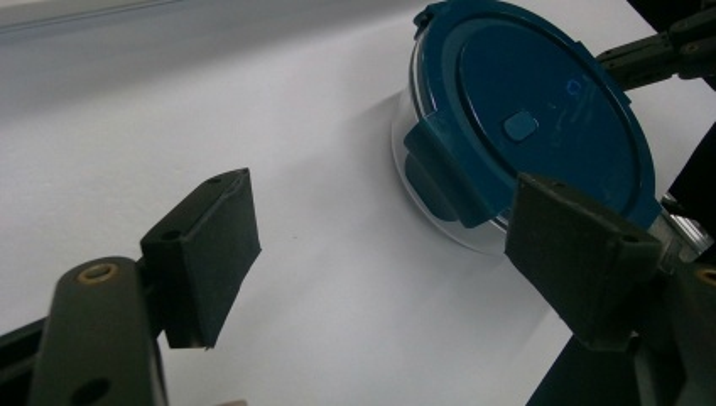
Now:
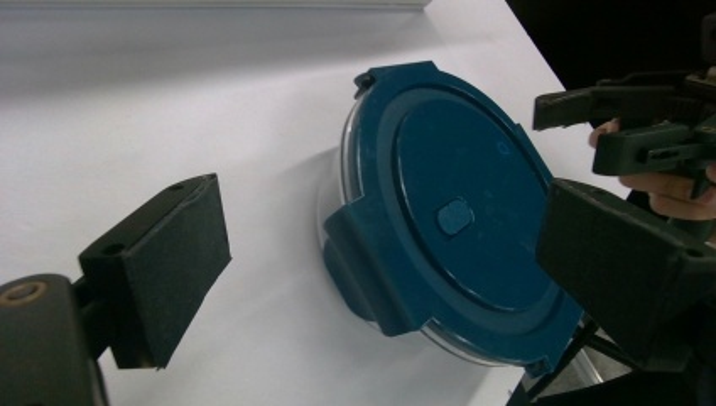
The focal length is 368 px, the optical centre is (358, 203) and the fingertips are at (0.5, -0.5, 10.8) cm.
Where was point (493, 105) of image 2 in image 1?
[549, 26]
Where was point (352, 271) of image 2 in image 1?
[432, 177]
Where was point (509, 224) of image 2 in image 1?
[574, 131]
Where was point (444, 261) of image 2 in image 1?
[514, 162]
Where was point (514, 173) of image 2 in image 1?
[576, 87]
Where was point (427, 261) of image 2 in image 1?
[498, 163]
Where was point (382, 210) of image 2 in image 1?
[453, 122]
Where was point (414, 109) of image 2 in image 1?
[473, 36]
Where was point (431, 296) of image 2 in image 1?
[505, 190]
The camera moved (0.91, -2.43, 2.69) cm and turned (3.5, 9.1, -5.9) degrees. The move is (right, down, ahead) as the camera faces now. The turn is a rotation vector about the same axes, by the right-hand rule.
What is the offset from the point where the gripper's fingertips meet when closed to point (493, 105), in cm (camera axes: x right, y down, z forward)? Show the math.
Same point in image 1: (549, 26)
Lens distortion: small
With the camera's turn undone = (549, 26) rotated by (-3.5, -9.1, 5.9) degrees = (491, 79)
Disparity in y = 79 - 105 = -26 px
Pixels from centre = 79 - 203 = -124 px
Depth = (focal length × move down - pixels from centre × move ahead) / disparity = (368 × (-2.43) - (-124) × 2.69) / (-26) = (-894.24 - (-333.56)) / (-26) = -560.68 / (-26) = 21.6 cm
Right of the camera = (x - centre x) × depth / focal length = (493 - 358) × 21.6 / 368 = 7.9 cm
Down from the camera = (y - centre y) × depth / focal length = (105 - 203) × 21.6 / 368 = -5.8 cm
From the fingertips = (right, down, depth) - fingertips = (7.9, -5.8, 21.6) - (0.5, -0.5, 10.8) = (7.4, -5.3, 10.8) cm
Between the fingers? no
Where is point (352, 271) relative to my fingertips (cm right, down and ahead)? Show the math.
Same point in image 1: (432, 177)
Lens distortion: small
With the camera's turn undone = (432, 177) rotated by (-3.5, -9.1, 5.9) degrees = (374, 204)
Disparity in y = 204 - 271 = -67 px
Pixels from centre = 204 - 203 = 1 px
Depth = (focal length × move down - pixels from centre × move ahead) / disparity = (368 × (-2.43) - 1 × 2.69) / (-67) = (-894.24 - 2.69) / (-67) = -896.93 / (-67) = 13.4 cm
Right of the camera = (x - centre x) × depth / focal length = (352 - 358) × 13.4 / 368 = -0.2 cm
Down from the camera = (y - centre y) × depth / focal length = (271 - 203) × 13.4 / 368 = 2.5 cm
From the fingertips = (right, down, depth) - fingertips = (-0.2, 2.5, 13.4) - (0.5, -0.5, 10.8) = (-0.7, 3.0, 2.6) cm
Between the fingers? no
